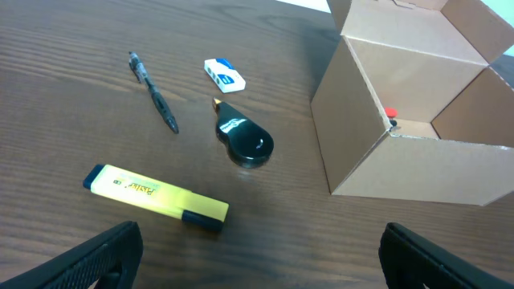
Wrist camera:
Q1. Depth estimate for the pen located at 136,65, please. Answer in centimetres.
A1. approximately 30.7 centimetres

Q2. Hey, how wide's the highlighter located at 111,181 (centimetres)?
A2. approximately 2.3 centimetres

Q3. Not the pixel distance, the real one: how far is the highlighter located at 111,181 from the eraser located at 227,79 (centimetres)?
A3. approximately 17.3 centimetres

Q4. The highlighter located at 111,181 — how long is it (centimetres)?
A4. approximately 11.5 centimetres

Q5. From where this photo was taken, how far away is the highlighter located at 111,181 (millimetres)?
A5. approximately 206 millimetres

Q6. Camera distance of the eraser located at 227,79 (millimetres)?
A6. approximately 315 millimetres

